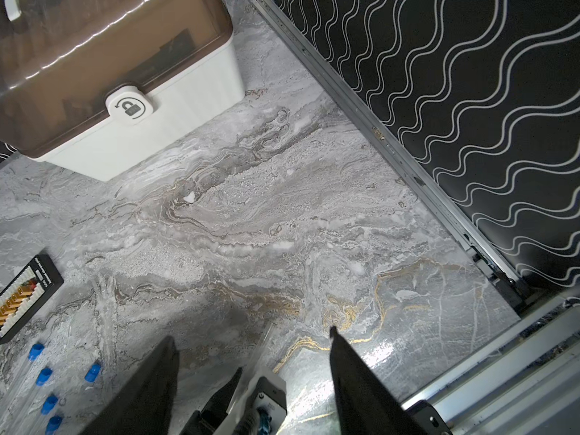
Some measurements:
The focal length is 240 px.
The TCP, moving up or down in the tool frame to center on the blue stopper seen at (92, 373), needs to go 30 cm down.
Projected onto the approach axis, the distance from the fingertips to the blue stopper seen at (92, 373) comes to 17 cm.
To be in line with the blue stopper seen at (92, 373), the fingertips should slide 26 cm to the left.
